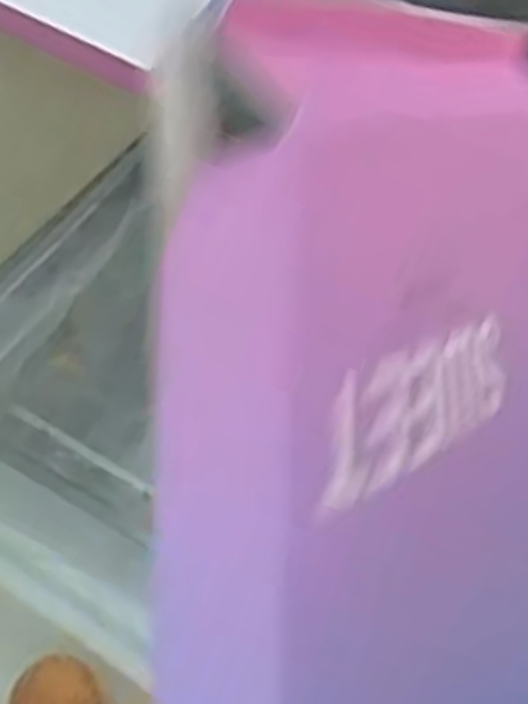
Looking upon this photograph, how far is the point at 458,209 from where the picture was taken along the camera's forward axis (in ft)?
0.918

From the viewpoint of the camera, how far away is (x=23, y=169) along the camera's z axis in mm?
1360

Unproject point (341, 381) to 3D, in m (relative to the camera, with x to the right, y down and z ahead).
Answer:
(0.016, 0.006, 0.225)

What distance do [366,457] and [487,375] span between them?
0.208 ft

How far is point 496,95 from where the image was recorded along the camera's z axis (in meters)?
0.341

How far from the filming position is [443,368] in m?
0.260

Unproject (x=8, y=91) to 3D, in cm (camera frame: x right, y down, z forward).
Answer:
(-30.1, -30.7, 131.6)

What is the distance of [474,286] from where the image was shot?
0.926 ft

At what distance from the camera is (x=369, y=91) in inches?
9.67

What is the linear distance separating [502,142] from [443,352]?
9.9cm

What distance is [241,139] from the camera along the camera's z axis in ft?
0.662

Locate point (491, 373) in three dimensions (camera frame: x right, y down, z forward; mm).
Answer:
(58, 5, 285)

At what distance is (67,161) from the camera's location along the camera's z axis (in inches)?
53.02

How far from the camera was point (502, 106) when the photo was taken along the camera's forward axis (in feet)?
1.120
